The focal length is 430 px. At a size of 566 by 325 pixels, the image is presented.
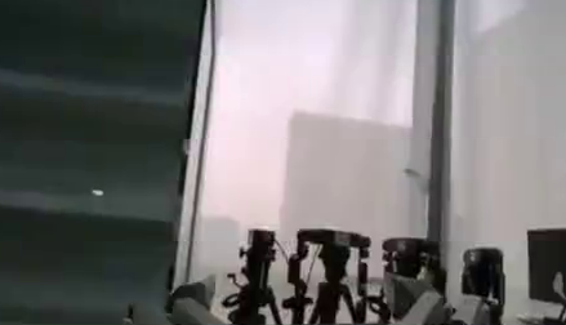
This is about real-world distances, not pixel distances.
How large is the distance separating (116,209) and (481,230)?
5.250 feet

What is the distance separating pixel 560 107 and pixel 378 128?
96.5 centimetres

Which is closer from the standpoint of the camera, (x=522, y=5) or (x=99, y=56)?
(x=99, y=56)

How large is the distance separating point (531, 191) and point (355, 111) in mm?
945

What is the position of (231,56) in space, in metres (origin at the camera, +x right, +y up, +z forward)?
(-0.227, 0.465, 1.938)

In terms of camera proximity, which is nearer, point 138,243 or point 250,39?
point 138,243

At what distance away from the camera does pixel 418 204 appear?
1949mm

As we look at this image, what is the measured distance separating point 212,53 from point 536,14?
165.7cm

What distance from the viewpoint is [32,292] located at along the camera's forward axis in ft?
4.675

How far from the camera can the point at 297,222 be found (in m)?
1.834

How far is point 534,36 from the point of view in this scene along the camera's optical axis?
2.179 metres

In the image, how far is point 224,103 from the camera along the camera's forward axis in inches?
74.31

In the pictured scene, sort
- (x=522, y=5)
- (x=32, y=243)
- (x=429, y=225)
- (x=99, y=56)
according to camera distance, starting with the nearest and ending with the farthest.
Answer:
1. (x=32, y=243)
2. (x=99, y=56)
3. (x=429, y=225)
4. (x=522, y=5)

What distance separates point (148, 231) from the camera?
4.990 feet

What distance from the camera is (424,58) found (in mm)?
2087

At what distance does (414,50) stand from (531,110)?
657mm

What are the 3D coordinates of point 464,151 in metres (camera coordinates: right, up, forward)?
(0.866, 0.051, 2.022)

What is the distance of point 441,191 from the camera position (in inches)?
75.94

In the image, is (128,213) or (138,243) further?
(138,243)

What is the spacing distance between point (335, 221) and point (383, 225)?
0.739 feet

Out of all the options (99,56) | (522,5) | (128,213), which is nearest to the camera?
(128,213)

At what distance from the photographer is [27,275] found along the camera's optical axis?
143.4 cm

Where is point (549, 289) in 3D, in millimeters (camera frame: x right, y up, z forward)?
(1141, -540, 1749)
